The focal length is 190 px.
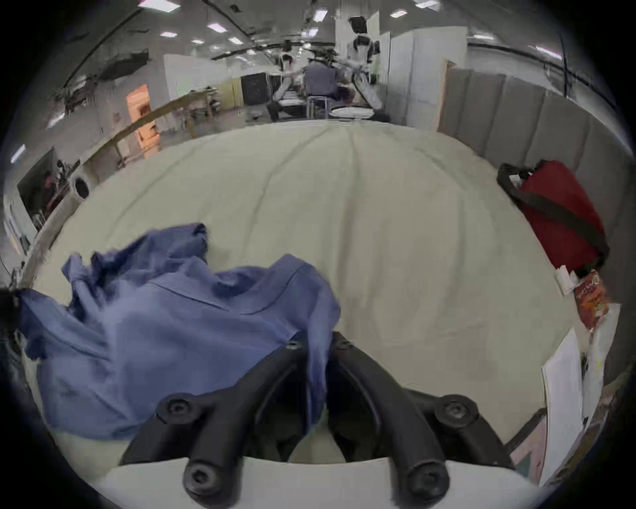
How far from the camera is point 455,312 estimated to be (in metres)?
0.129

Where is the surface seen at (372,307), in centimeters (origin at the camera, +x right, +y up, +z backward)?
(4.2, -4.1, -13.9)

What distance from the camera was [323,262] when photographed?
167 mm

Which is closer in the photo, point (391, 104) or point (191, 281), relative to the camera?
point (191, 281)

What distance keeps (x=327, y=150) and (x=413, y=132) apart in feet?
1.462

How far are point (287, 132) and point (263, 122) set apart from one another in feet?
10.444

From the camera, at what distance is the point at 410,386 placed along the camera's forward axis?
0.099 meters

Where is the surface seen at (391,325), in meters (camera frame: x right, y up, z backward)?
(0.055, -0.053, -0.128)

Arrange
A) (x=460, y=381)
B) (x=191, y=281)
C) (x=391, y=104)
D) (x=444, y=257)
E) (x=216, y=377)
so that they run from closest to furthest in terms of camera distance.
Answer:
(x=460, y=381), (x=216, y=377), (x=444, y=257), (x=191, y=281), (x=391, y=104)

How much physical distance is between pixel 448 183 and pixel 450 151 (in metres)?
0.266

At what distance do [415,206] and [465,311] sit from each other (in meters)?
0.147

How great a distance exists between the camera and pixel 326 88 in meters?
1.883

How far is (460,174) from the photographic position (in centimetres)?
30.5

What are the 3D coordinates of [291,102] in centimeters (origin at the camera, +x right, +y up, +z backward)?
(-45.0, 259.0, -249.7)

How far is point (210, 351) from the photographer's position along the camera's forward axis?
15.0 centimetres

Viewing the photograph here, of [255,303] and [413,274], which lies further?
[255,303]

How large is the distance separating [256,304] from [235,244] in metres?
0.067

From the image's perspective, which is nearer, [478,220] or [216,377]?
[216,377]

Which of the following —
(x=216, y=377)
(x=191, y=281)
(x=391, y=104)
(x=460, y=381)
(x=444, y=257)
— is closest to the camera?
(x=460, y=381)

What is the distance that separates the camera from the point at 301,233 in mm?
192

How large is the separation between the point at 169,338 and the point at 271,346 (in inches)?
4.58

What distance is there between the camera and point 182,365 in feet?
0.450

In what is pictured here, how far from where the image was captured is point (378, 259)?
0.167m
